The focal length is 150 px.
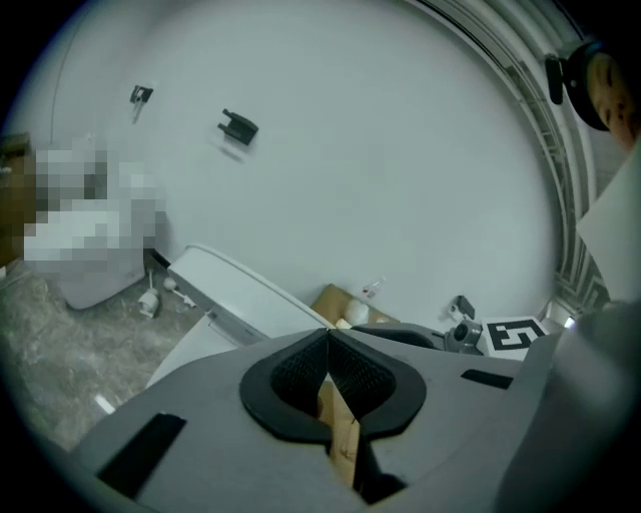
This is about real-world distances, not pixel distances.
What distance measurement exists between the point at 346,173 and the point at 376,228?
11.81 inches

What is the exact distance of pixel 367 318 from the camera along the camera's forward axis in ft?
2.030

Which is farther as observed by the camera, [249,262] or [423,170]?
[249,262]

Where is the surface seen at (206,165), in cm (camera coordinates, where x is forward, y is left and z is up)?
(61.2, 61.9, 47.6)

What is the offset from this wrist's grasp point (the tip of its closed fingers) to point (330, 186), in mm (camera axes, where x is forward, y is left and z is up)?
(550, -18, 371)

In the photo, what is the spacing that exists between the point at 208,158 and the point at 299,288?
34.26 inches

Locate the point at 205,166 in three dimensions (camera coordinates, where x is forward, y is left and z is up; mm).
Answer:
(613, 625, 472)

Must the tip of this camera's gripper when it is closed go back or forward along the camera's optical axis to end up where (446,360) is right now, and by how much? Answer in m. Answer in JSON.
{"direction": "back", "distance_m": 0.058}

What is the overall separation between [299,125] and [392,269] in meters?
0.857

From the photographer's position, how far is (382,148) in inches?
23.19

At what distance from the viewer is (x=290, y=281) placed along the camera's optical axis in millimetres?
836

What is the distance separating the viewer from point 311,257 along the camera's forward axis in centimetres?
78.3

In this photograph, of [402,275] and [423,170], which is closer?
[423,170]

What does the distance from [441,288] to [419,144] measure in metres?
0.859

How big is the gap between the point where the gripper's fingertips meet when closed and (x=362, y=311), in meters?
0.567

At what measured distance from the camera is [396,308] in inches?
35.30

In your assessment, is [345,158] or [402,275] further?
[402,275]

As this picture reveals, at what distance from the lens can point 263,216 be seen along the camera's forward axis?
711mm

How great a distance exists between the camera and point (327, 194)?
67.3 cm

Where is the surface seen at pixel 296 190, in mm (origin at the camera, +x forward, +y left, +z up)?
(668, 128, 304)

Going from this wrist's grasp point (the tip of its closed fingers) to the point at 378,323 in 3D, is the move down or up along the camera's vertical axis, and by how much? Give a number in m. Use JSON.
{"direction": "down", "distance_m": 0.028}

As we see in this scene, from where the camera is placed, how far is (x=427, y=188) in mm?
644

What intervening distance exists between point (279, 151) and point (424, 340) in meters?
0.802

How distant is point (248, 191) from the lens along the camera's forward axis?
0.668 m

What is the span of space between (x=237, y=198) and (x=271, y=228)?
0.775 ft
